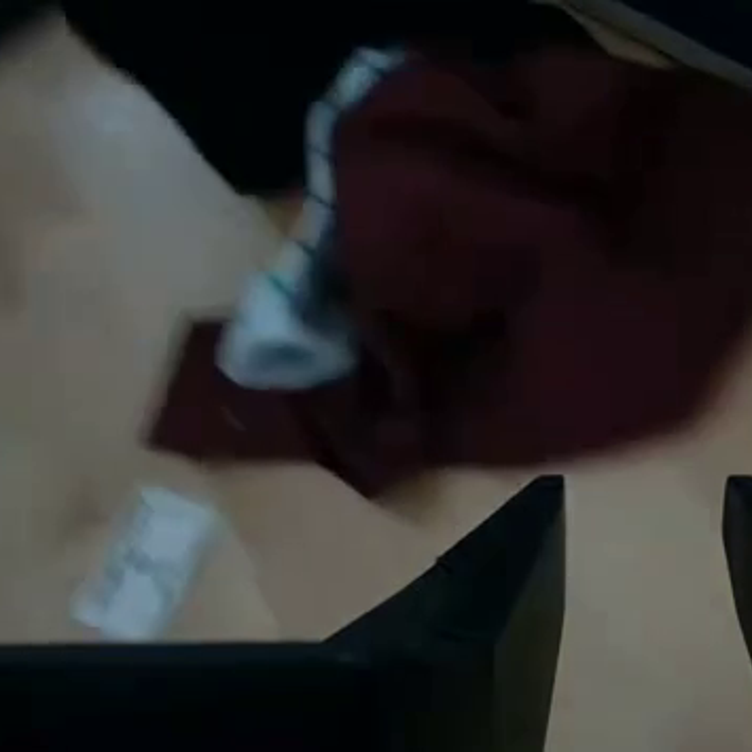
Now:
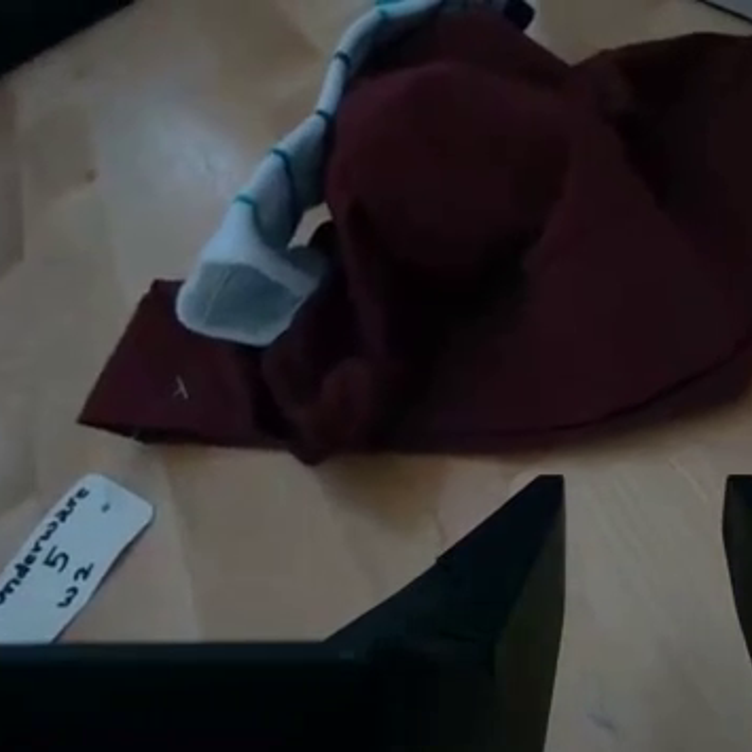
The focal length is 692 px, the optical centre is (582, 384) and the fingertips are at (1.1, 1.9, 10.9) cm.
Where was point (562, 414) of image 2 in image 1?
[557, 437]
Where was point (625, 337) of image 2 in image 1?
[607, 378]
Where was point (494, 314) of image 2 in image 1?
[497, 358]
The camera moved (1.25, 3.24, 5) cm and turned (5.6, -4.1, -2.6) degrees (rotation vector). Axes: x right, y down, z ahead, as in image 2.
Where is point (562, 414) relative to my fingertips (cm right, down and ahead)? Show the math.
In image 1: (557, 437)
Lens distortion: small
With the camera's turn undone = (557, 437) rotated by (-5.6, 4.1, 2.6) degrees = (603, 506)
Shift in y = 506 - 414 = 92 px
Pixels from centre = 506 - 384 = 122 px
Depth = (focal length · move down - pixels from centre · move ahead) / shift = (692 · 3.24 - 122 · 5) / 92 = (2242.08 - 610) / 92 = 1632.08 / 92 = 17.7 cm
Right of the camera = (x - centre x) · depth / focal length = (562 - 582) · 17.7 / 692 = -0.5 cm
Down from the camera = (y - centre y) · depth / focal length = (414 - 384) · 17.7 / 692 = 0.8 cm
Offset = (right, down, depth) - fingertips = (-0.5, 0.8, 17.7) - (1.1, 1.9, 10.9) = (-1.6, -1.1, 6.8) cm
Between the fingers? no
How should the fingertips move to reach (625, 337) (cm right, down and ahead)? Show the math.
In image 1: (607, 378)
Lens distortion: small
With the camera's turn undone = (607, 378) rotated by (-5.6, 4.1, 2.6) degrees = (656, 448)
Shift in y = 448 - 337 = 111 px
Pixels from centre = 448 - 384 = 64 px
Depth = (focal length · move down - pixels from centre · move ahead) / shift = (692 · 3.24 - 64 · 5) / 111 = (2242.08 - 320) / 111 = 1922.08 / 111 = 17.3 cm
Right of the camera = (x - centre x) · depth / focal length = (625 - 582) · 17.3 / 692 = 1.1 cm
Down from the camera = (y - centre y) · depth / focal length = (337 - 384) · 17.3 / 692 = -1.2 cm
Offset = (right, down, depth) - fingertips = (1.1, -1.2, 17.3) - (1.1, 1.9, 10.9) = (0.0, -3.1, 6.4) cm
Between the fingers? no
